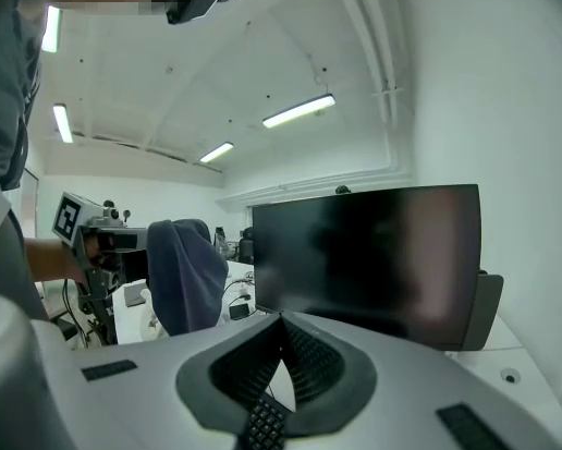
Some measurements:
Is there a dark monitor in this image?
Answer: yes
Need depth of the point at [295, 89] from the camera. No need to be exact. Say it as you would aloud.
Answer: two hundred forty-one centimetres
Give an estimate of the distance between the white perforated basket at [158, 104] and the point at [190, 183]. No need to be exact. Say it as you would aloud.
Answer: no white perforated basket visible
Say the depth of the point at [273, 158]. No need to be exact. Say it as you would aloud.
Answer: four hundred ten centimetres
